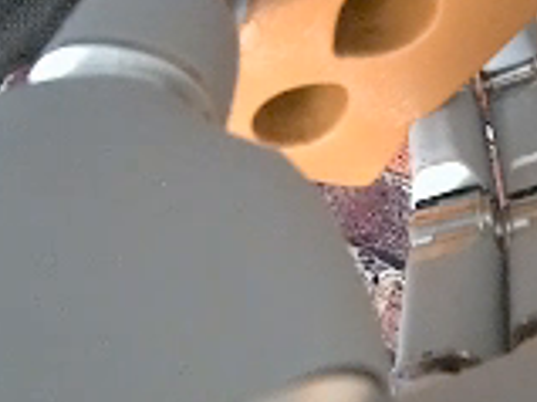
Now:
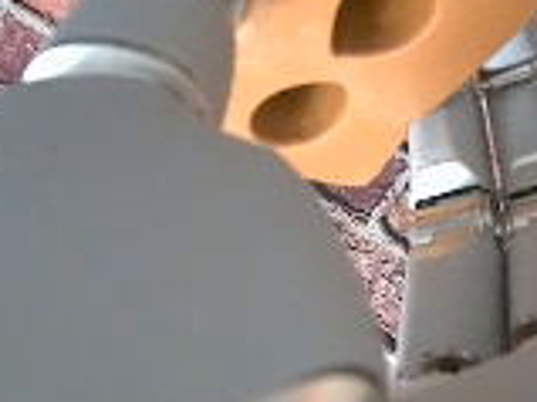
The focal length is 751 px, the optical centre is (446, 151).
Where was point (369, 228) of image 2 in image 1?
hidden
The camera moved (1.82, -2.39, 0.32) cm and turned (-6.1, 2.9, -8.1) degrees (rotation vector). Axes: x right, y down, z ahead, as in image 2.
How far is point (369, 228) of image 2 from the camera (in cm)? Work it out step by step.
In image 1: hidden, so can't triangulate
Estimated depth ~ 60.9 cm
